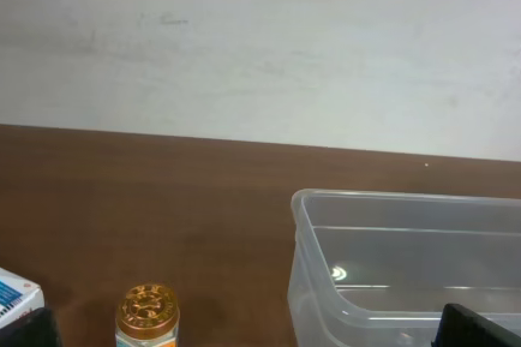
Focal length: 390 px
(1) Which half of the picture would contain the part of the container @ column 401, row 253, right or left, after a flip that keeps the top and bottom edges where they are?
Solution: left
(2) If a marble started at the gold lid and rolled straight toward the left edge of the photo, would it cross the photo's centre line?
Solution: no
